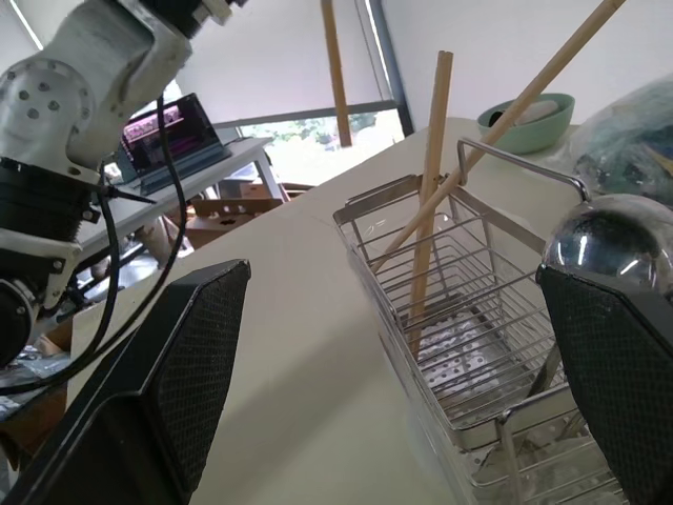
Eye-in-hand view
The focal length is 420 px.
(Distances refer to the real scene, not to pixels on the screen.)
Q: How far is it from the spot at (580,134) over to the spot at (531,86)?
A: Around 308 mm.
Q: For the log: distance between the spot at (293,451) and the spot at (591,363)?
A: Around 276 mm.
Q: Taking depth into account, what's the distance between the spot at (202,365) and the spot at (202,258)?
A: Around 650 mm.
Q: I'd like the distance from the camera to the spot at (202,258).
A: Around 694 mm.
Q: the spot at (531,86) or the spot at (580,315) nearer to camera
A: The spot at (580,315).
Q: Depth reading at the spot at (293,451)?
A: Around 312 mm.
